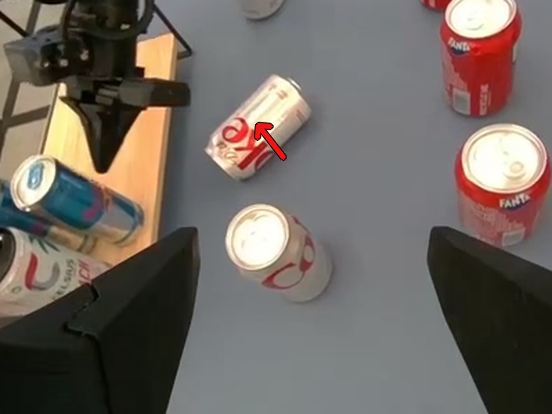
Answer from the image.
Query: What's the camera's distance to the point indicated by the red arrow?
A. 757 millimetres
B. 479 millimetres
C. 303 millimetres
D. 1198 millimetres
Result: B. 479 millimetres
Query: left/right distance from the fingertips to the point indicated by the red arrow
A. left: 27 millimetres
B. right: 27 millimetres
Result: A. left: 27 millimetres
